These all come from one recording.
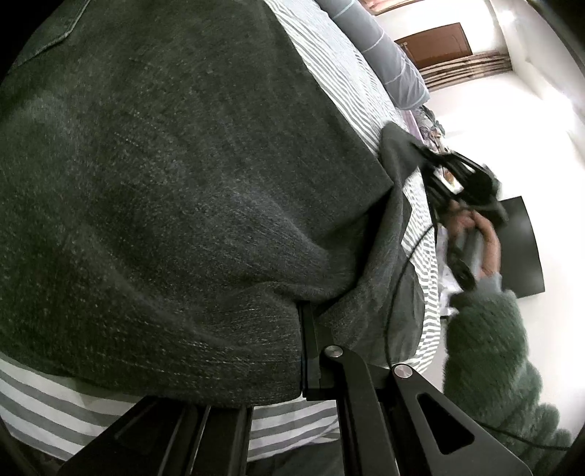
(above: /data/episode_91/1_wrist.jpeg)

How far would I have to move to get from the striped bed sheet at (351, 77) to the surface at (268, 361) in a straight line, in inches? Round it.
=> 18 inches
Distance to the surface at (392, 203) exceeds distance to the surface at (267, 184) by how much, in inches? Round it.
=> 3 inches
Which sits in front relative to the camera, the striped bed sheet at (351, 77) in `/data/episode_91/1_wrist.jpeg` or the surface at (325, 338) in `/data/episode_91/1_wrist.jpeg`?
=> the surface at (325, 338) in `/data/episode_91/1_wrist.jpeg`
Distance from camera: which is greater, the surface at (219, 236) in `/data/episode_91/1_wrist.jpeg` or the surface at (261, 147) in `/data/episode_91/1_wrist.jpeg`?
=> the surface at (261, 147) in `/data/episode_91/1_wrist.jpeg`
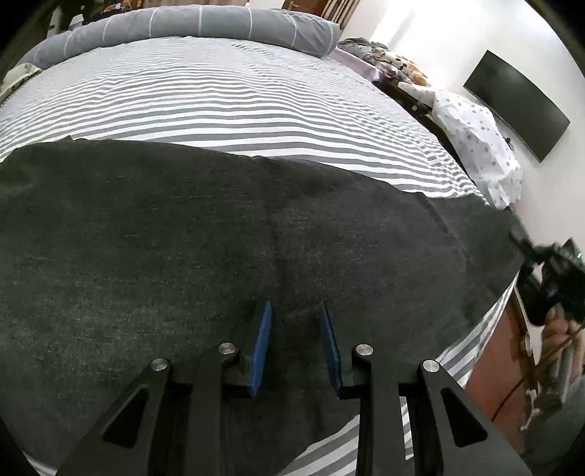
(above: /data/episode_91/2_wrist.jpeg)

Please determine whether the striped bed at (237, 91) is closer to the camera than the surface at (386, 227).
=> nope
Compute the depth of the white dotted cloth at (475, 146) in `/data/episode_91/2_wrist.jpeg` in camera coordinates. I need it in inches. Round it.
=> 41 inches
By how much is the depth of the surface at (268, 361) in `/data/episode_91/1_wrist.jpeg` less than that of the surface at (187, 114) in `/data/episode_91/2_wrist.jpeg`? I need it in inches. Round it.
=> 5 inches
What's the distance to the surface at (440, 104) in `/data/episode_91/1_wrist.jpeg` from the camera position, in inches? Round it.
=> 91 inches
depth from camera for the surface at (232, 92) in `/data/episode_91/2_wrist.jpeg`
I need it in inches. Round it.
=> 10 inches
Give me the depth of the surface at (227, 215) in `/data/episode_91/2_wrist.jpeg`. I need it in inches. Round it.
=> 5 inches
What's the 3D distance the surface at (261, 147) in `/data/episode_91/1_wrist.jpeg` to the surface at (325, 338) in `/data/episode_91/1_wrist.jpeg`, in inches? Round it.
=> 4 inches
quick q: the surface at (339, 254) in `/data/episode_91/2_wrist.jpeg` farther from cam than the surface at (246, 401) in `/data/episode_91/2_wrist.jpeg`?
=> yep
